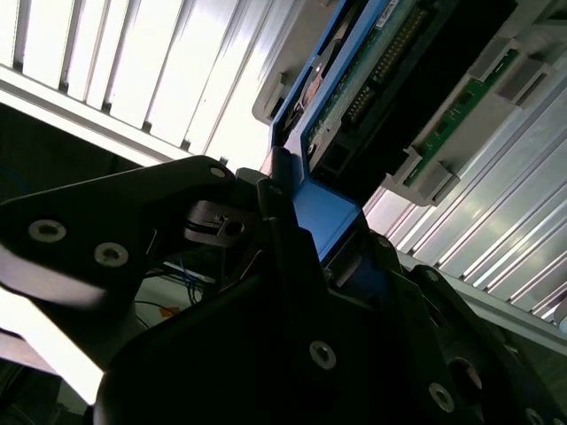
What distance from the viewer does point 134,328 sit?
0.069 metres

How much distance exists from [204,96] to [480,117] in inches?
9.95

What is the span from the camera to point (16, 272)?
2.46 inches

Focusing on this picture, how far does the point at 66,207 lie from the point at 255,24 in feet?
0.872

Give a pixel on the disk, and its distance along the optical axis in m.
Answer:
(327,211), 0.129 m

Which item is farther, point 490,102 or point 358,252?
point 490,102

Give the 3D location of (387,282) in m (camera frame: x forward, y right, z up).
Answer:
(0.098, 0.029, -0.020)

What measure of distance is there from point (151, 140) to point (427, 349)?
0.327 meters

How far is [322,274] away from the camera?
3.36 inches

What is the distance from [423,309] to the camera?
0.297 ft

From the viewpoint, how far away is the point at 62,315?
65 mm

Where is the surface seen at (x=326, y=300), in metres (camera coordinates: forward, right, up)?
(0.077, 0.010, -0.020)

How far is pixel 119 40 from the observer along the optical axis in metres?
0.298

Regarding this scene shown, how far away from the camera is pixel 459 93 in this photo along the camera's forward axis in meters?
0.305

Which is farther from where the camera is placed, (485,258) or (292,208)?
(485,258)

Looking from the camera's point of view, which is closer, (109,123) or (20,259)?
(20,259)

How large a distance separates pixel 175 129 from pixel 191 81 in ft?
0.164

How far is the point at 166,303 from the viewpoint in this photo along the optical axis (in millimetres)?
1399
